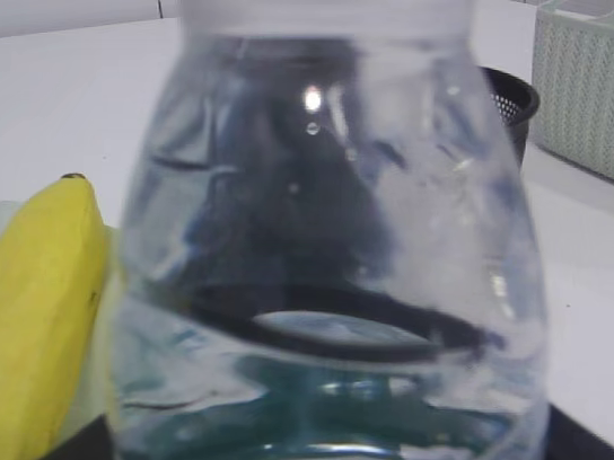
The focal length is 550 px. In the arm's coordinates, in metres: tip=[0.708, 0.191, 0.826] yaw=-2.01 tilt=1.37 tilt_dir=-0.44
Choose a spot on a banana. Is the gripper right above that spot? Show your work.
Banana: at (25, 337)
Going straight down, the gripper lands: below the picture
Offset right in the picture ≈ -0.088 m
Offset up in the picture ≈ 0.040 m
Picture right, in the arm's axes = (cos(yaw), sin(yaw)) = (cos(-2.01), sin(-2.01)) = (-0.425, -0.905)
Picture up, in the arm's axes = (-sin(yaw), cos(yaw)) = (0.905, -0.425)
Move = offset right × picture right + offset up × picture up = -0.088 × (-0.425, -0.905) + 0.040 × (0.905, -0.425) = (0.074, 0.063) m
Target = tip + move = (0.708, 0.191) + (0.074, 0.063) = (0.782, 0.254) m
Length of the move = √(0.074² + 0.063²) = 0.097 m
Lined up (within 0.02 m)? 0.097 ≥ 0.02, so no
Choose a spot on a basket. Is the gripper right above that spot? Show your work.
Basket: at (613, 100)
Going straight down, the gripper lands: below the picture
Offset right in the picture ≈ 0.172 m
Offset up in the picture ≈ 0.245 m
Picture right, in the arm's axes = (cos(yaw), sin(yaw)) = (cos(-2.01), sin(-2.01)) = (-0.425, -0.905)
Picture up, in the arm's axes = (-sin(yaw), cos(yaw)) = (0.905, -0.425)
Move = offset right × picture right + offset up × picture up = 0.172 × (-0.425, -0.905) + 0.245 × (0.905, -0.425) = (0.149, -0.260) m
Target = tip + move = (0.708, 0.191) + (0.149, -0.260) = (0.857, -0.069) m
Length of the move = √(0.149² + (-0.260)²) = 0.300 m
Lined up (within 0.02 m)? 0.300 ≥ 0.02, so no
